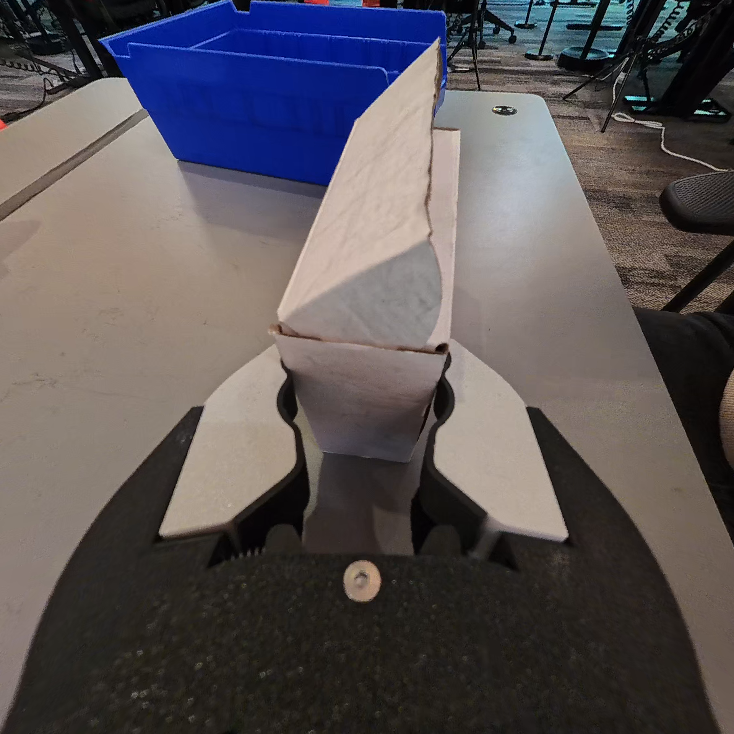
the table at (139, 297) camera distance - 245 millimeters
the white box at (377, 238) camera distance - 76 millimeters
the spot at pixel (697, 375) camera distance - 285 millimeters
